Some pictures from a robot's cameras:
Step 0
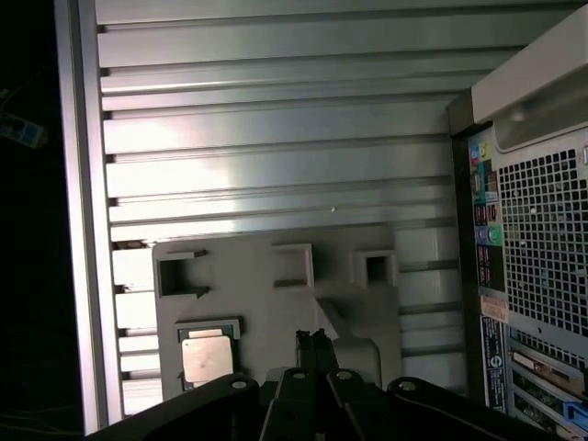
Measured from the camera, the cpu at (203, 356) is 311 mm away.
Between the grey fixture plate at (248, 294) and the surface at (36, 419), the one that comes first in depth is the grey fixture plate at (248, 294).
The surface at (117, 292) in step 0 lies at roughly 332 mm from the camera.
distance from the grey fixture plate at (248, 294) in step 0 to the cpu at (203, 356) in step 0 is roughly 65 mm
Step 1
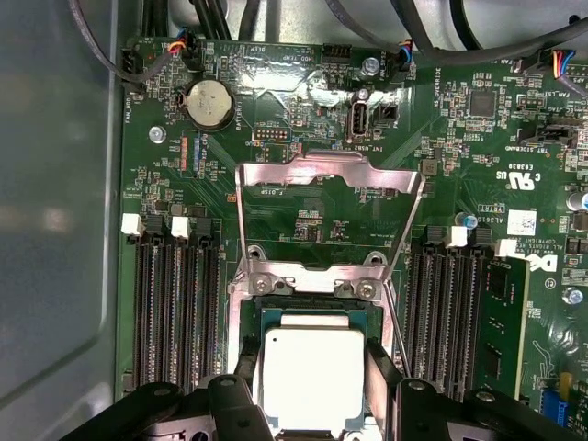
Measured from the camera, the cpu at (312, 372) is 148 mm away.
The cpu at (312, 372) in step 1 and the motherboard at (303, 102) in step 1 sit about 117 mm from each other.
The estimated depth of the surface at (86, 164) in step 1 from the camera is 143 mm.
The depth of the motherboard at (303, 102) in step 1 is 165 mm.
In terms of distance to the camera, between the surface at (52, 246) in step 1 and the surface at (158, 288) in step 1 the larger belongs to the surface at (158, 288) in step 1.
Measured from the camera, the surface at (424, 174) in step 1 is 165 mm away.
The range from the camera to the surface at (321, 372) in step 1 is 148 mm.
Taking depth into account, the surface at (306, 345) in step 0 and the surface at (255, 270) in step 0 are 180 mm apart.
